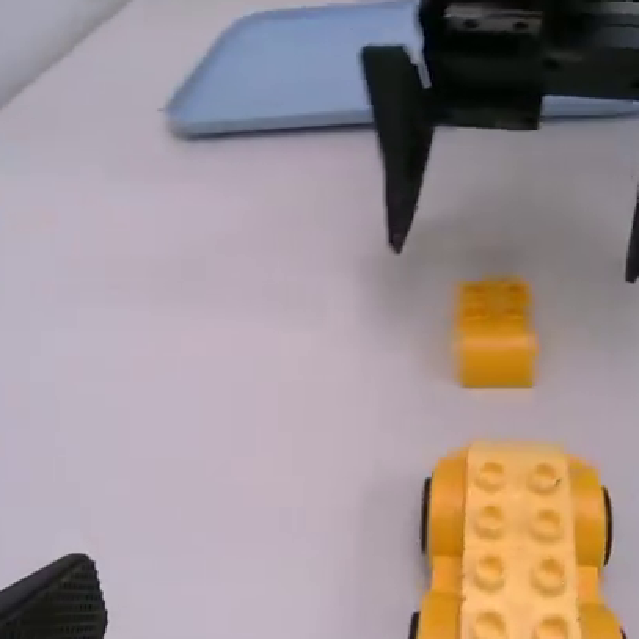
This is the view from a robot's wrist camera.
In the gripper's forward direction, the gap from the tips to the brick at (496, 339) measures 164 millimetres.
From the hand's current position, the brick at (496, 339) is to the right.
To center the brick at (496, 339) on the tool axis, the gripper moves 42 millimetres to the right and 32 millimetres down.
